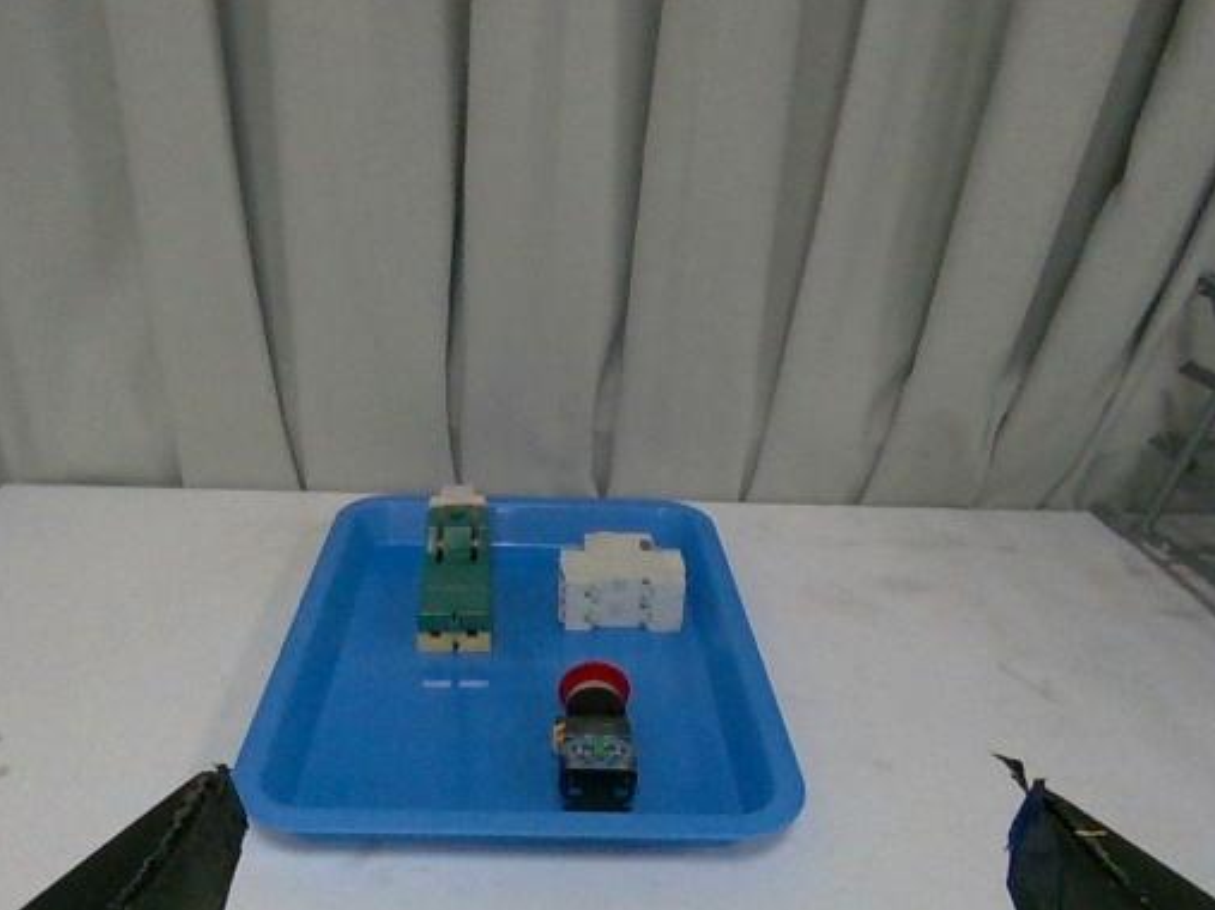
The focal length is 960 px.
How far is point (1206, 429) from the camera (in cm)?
65.8
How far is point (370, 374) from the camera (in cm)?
68.8
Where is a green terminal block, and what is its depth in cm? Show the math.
Position in the image: (456, 623)
Endpoints: (422, 568), (490, 568)
Span in the image = 490 - 422 = 68 px
True span ~ 4.2 cm
Depth = focal length * true span / span in the image = 960 * 4.2 / 68 = 59.3 cm
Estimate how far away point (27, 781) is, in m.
0.47
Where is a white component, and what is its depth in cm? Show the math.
Position in the image: (619, 583)
Endpoints: (559, 579), (684, 583)
Span in the image = sqrt((684 - 559)**2 + (583 - 579)**2) = 125 px
True span ~ 7.5 cm
Depth = focal length * true span / span in the image = 960 * 7.5 / 125 = 57.6 cm
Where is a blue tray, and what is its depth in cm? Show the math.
Position in the image: (379, 738)
Endpoints: (273, 666), (762, 674)
Span in the image = sqrt((762 - 273)**2 + (674 - 666)**2) = 489 px
True span ~ 25.8 cm
Depth = focal length * true span / span in the image = 960 * 25.8 / 489 = 50.7 cm
